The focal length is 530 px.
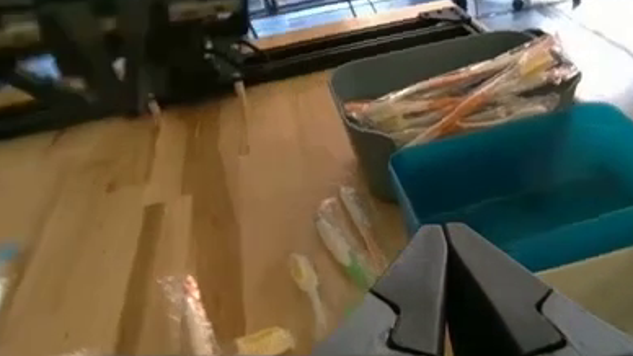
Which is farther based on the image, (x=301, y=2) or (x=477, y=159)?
(x=301, y=2)

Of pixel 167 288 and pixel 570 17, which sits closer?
pixel 167 288

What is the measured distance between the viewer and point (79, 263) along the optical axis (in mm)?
467

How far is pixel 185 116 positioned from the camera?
666 millimetres

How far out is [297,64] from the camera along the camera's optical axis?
704 mm

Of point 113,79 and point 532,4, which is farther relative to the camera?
point 532,4

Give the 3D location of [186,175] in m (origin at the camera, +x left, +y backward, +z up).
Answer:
(0.125, -0.549, 0.003)

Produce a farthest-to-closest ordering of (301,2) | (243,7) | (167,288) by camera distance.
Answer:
(301,2), (167,288), (243,7)

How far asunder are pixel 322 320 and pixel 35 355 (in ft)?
0.643

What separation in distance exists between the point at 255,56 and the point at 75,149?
0.247 m

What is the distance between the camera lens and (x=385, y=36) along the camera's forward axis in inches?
28.35

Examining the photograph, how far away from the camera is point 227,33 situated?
39.8 cm

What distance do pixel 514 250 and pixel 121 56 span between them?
0.256 m

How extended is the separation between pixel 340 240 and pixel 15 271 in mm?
270

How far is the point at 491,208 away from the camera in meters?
0.410

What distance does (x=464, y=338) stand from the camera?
8.5 centimetres

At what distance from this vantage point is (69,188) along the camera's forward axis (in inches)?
22.53

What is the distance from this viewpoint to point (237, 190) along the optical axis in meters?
0.511

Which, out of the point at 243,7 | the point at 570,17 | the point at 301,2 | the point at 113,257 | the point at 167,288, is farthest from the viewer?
the point at 301,2

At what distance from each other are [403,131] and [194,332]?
0.245m

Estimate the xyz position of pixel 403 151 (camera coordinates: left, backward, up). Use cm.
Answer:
(-6.5, -38.6, 2.0)

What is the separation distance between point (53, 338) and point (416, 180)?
0.913 feet

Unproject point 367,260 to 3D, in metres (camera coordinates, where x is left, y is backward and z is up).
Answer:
(-0.039, -0.386, -0.060)
